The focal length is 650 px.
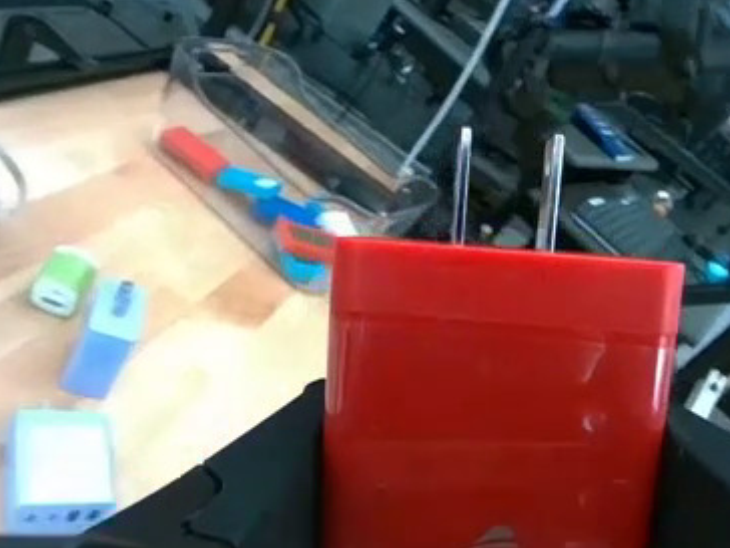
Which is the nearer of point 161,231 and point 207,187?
point 161,231

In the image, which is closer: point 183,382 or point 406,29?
point 183,382

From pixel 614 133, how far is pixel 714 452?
1322 mm

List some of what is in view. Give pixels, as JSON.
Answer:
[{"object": "prongs", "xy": [552, 185]}]

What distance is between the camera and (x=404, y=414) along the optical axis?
0.268 ft

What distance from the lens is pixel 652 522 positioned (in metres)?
0.084

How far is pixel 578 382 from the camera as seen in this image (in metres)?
0.080

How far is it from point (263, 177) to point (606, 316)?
23.53 inches

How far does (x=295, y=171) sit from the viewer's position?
75.8 centimetres

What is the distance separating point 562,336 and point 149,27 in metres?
3.048

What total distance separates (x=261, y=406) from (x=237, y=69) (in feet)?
1.639

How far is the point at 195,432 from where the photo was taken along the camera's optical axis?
41.9cm

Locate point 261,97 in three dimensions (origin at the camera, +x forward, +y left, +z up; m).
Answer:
(0.823, 0.126, 0.217)

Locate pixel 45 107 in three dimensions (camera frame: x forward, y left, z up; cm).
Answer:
(59.5, 28.0, 14.6)

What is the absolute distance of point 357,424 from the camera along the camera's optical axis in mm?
82

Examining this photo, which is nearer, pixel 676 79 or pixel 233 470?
pixel 233 470

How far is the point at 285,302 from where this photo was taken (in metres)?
0.577

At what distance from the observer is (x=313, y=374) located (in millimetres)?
524
